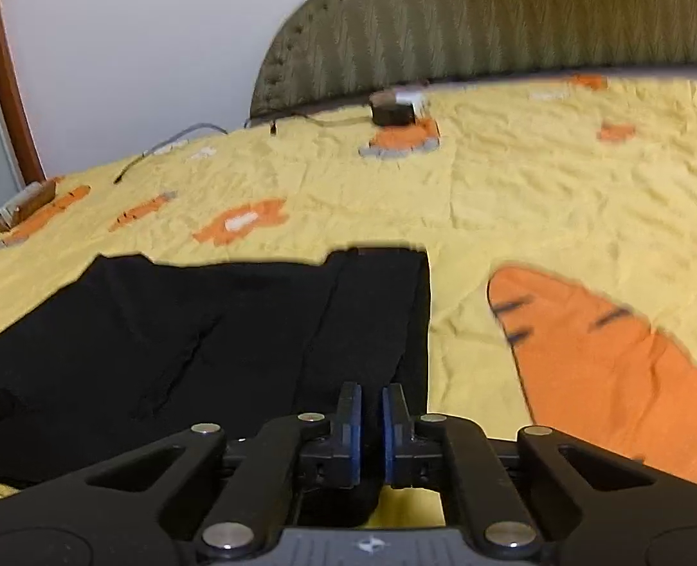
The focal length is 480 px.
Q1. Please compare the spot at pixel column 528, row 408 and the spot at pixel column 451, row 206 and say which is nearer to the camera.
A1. The spot at pixel column 528, row 408.

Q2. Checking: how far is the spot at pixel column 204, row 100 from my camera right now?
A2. 120.5 cm.

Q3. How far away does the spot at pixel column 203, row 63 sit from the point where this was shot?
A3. 115.6 cm.

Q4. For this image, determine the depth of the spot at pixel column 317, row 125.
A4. 77.2 cm.

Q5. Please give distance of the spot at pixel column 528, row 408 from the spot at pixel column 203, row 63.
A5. 126.2 cm.

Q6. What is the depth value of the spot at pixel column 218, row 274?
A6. 28.1 cm.

